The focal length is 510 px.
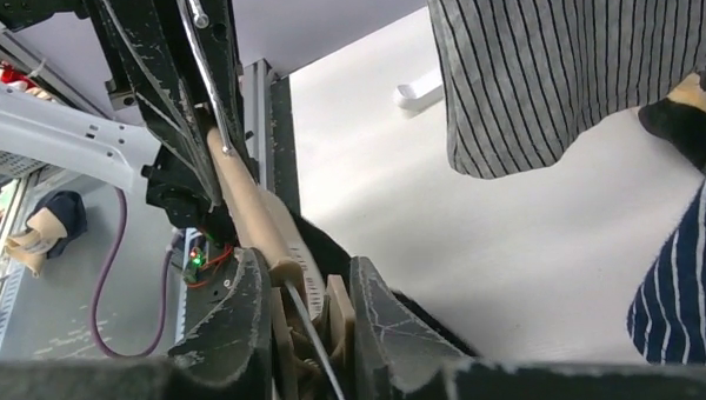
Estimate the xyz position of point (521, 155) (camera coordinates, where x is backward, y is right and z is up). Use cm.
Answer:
(-26.3, 8.5, 2.2)

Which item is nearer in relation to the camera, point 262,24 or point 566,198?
point 566,198

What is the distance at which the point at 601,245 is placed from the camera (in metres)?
0.430

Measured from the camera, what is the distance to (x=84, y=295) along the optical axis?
0.690 meters

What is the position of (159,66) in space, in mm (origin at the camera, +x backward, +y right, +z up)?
(-238, -92, 64)

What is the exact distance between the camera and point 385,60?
0.675 metres

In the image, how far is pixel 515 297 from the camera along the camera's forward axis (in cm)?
43.8

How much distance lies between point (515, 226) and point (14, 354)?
2.276ft

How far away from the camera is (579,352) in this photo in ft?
1.292

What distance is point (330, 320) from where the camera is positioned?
12.9 centimetres

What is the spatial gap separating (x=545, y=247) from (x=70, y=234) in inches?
26.50

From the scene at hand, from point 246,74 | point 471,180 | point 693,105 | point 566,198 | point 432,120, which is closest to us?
point 693,105

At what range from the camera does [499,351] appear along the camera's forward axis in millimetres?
420

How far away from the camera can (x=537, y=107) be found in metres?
0.245

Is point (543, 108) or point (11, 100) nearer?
point (543, 108)

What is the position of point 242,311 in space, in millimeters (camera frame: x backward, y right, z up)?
(-97, -21, -22)

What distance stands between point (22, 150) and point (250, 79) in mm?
370

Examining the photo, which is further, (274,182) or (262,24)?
(262,24)

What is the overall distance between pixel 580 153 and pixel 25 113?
0.533m

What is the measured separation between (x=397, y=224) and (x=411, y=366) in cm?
46.3

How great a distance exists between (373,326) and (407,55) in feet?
2.000

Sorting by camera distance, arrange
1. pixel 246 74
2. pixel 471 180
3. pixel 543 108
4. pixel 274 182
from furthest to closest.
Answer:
pixel 246 74
pixel 274 182
pixel 471 180
pixel 543 108

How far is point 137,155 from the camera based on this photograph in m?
0.502
